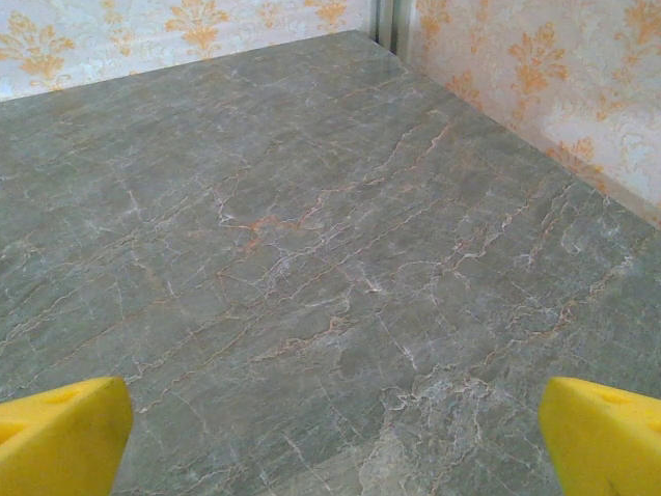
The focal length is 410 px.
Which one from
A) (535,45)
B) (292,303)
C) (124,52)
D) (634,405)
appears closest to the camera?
(634,405)

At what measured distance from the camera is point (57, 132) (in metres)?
0.323

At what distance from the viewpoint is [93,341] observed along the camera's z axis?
0.629 ft

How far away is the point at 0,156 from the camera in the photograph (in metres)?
0.301

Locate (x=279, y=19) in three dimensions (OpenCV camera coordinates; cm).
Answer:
(-5.3, -24.1, 42.2)

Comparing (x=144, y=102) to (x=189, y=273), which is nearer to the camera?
(x=189, y=273)

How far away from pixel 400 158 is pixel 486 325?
14.0 centimetres

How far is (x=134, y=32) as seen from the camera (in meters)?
0.375

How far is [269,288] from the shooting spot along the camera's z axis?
0.210 metres

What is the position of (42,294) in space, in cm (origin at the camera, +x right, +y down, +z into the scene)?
(-15.1, 2.4, 21.2)

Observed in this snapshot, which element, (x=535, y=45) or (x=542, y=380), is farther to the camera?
(x=535, y=45)

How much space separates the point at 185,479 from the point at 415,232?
16.4cm

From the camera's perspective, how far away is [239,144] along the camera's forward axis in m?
0.303

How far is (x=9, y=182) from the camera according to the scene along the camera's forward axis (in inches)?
11.00

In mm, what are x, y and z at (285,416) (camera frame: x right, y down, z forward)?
(-18, 69, 165)

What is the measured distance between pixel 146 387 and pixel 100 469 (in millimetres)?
98

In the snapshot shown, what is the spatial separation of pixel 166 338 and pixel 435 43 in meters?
0.396

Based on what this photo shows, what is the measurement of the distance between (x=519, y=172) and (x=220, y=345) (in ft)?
0.718

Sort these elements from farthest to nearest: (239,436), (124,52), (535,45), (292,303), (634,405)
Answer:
(124,52) → (535,45) → (292,303) → (239,436) → (634,405)

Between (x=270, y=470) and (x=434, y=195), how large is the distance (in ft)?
0.592

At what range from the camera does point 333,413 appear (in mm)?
166

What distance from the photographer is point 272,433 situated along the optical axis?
16.1 centimetres
